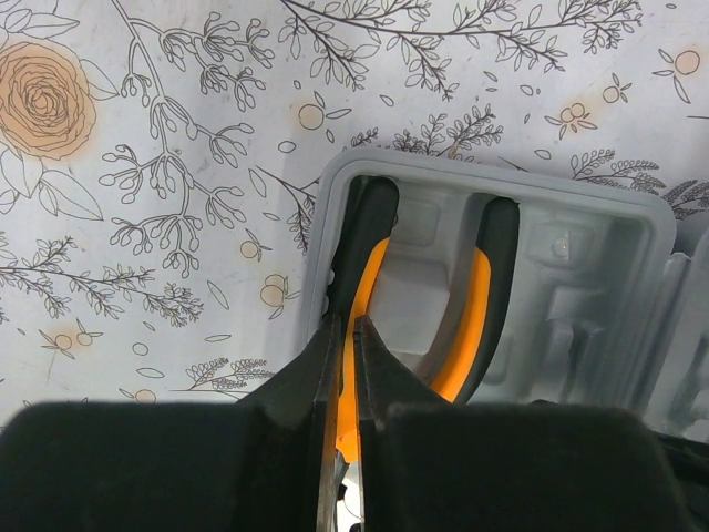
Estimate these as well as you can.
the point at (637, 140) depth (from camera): 6.2 inches
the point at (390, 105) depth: 6.0 inches
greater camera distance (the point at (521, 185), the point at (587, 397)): the point at (587, 397)
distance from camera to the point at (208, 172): 6.2 inches
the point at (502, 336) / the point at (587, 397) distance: 1.6 inches
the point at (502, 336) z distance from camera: 6.8 inches
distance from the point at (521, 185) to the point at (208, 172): 4.4 inches
